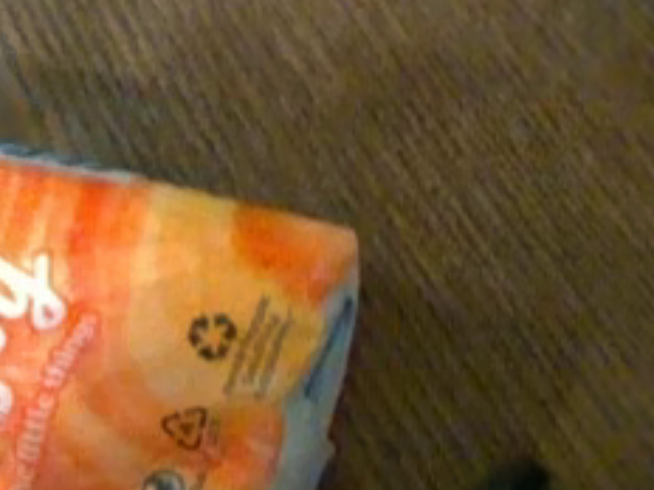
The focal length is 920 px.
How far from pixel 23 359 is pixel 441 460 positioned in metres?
0.05

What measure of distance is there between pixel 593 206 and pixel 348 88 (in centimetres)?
3.6

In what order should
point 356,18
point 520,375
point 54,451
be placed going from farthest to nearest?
point 356,18 → point 520,375 → point 54,451

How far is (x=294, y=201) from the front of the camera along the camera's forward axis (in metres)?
0.12

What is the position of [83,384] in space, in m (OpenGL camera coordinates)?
(-0.025, -0.014, -0.091)

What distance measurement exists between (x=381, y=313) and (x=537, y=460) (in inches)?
0.98

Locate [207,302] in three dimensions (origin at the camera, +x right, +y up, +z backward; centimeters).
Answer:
(-1.2, -0.6, -9.3)

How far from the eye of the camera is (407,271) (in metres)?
0.12

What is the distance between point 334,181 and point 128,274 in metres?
0.04

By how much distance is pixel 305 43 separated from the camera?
0.13m

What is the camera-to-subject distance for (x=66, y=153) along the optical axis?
13.1cm

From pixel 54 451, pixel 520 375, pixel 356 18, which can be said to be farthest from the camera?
pixel 356 18

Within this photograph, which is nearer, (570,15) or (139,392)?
(139,392)

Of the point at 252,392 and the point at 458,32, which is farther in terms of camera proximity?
the point at 458,32

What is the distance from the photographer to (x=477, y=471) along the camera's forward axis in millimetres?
109

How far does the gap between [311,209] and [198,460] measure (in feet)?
0.14

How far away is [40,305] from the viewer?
0.305 feet

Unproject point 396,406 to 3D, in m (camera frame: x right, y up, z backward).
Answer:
(0.008, -0.020, -0.113)

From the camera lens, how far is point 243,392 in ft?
0.30

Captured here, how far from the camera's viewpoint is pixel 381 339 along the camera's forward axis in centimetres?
11.6

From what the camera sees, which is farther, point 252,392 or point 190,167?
point 190,167

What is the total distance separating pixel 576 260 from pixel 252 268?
4.4 centimetres

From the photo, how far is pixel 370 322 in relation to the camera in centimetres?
11.7
